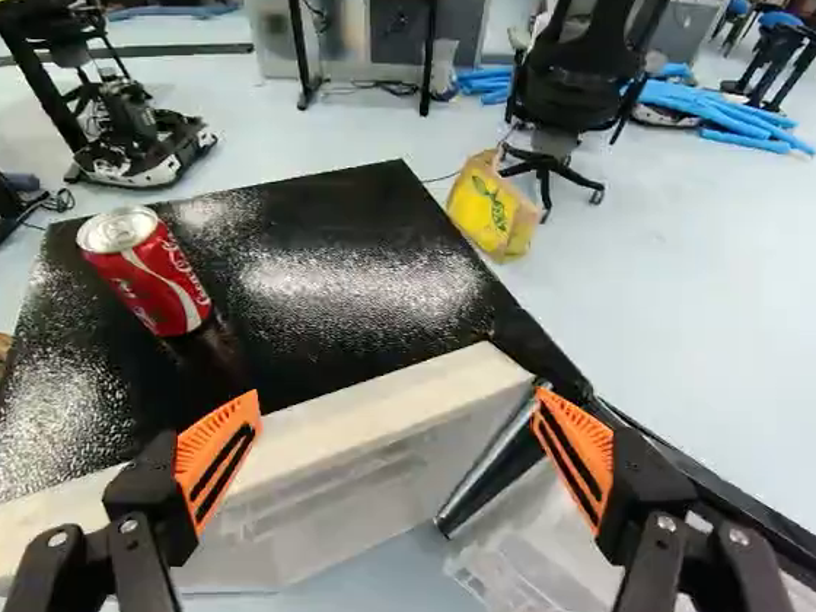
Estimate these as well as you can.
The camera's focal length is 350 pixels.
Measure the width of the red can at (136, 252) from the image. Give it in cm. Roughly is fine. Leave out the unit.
6
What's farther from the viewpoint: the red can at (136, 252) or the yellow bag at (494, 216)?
yellow bag
